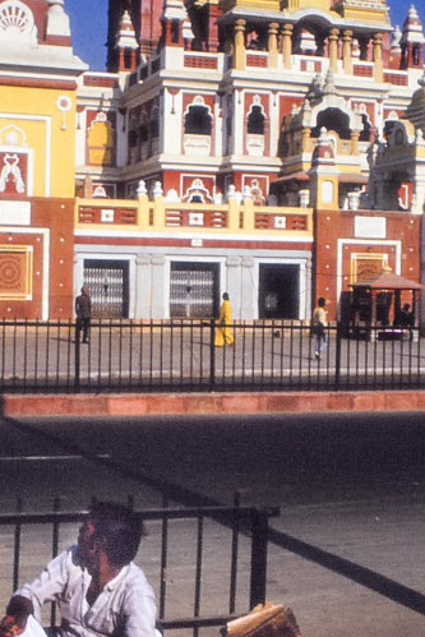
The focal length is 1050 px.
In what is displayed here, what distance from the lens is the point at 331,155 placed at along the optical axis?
3126cm

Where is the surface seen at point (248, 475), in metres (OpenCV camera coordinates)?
(0.34, 1.51, 10.18)

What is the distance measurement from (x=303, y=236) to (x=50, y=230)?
7339 millimetres

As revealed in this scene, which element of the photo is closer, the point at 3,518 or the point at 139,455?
the point at 3,518

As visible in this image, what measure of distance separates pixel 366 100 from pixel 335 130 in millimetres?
2297

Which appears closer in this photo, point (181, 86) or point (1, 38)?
point (1, 38)

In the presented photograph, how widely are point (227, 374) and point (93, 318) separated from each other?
1045cm

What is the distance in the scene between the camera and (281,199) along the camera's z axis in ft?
127

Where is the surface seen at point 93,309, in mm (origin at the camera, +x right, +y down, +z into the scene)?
(-3301, -251, 28979)

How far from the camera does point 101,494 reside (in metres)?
8.98

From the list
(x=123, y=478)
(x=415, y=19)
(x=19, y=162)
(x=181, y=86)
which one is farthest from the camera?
(x=415, y=19)

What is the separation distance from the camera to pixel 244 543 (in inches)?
304

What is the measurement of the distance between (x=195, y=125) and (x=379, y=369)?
22.0 metres

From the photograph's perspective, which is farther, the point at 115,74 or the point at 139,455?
the point at 115,74

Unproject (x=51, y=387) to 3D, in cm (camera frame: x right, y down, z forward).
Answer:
(-233, 100, 1514)

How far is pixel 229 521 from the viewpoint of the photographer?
26.9ft

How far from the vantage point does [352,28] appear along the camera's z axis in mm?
42174

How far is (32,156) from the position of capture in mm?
28121

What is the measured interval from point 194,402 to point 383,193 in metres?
21.6

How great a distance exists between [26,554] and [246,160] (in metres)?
32.4

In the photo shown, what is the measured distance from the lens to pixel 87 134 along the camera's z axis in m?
43.3

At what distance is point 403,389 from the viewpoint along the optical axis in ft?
54.4

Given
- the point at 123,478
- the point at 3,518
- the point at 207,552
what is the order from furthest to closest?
the point at 123,478 → the point at 207,552 → the point at 3,518
